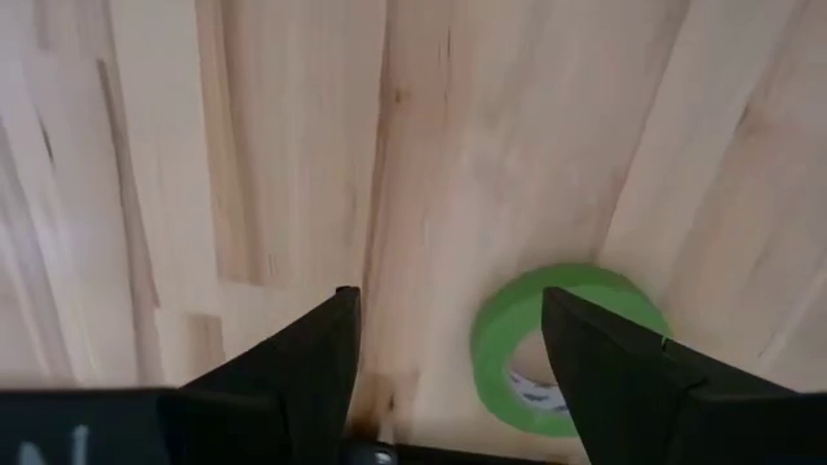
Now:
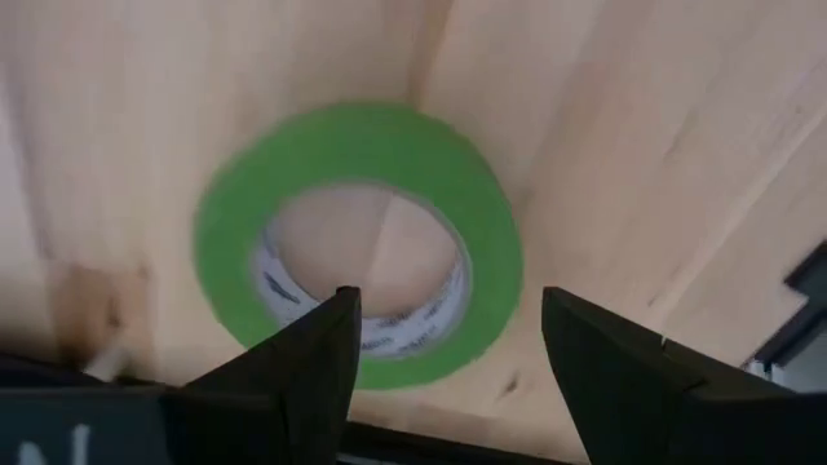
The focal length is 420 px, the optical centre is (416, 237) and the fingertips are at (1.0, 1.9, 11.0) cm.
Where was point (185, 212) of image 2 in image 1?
[447, 336]
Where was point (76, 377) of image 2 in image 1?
[368, 444]
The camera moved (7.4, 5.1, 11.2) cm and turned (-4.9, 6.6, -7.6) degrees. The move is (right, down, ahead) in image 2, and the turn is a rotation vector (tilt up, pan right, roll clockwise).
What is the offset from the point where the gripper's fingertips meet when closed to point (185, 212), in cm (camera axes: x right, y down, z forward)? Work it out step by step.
Match in image 1: (447, 336)
Lens distortion: small
Without the rotation = (447, 336) rotated by (4.9, -6.6, 7.6) degrees = (388, 299)
Parallax in x = 388 - 185 = 203 px
Pixels from centre = 388 - 416 = -28 px
Depth = (focal length * move right - pixels from centre * move ahead) / parallax = (420 * 7.4 - (-28) * 11.2) / 203 = (3108 - (-313.6)) / 203 = 3421.6 / 203 = 16.9 cm
Right of the camera = (x - centre x) * depth / focal length = (185 - 416) * 16.9 / 420 = -9.3 cm
Down from the camera = (y - centre y) * depth / focal length = (212 - 237) * 16.9 / 420 = -1.0 cm
Offset = (right, down, depth) - fingertips = (-9.3, -1.0, 16.9) - (1.0, 1.9, 11.0) = (-10.3, -2.9, 5.9) cm
Is that point where the fingertips would close? no
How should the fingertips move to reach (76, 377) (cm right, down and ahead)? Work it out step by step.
Match in image 1: (368, 444)
Lens distortion: small
Without the rotation = (368, 444) rotated by (4.9, -6.6, 7.6) degrees = (296, 394)
Parallax in x = 296 - 76 = 220 px
Pixels from centre = 296 - 416 = -120 px
Depth = (focal length * move right - pixels from centre * move ahead) / parallax = (420 * 7.4 - (-120) * 11.2) / 220 = (3108 - (-1344)) / 220 = 4452 / 220 = 20.2 cm
Right of the camera ~ -16.6 cm
Down from the camera ~ 6.9 cm
Offset = (right, down, depth) - fingertips = (-16.6, 6.9, 20.2) - (1.0, 1.9, 11.0) = (-17.6, 5.0, 9.2) cm
Is that point where the fingertips would close? no
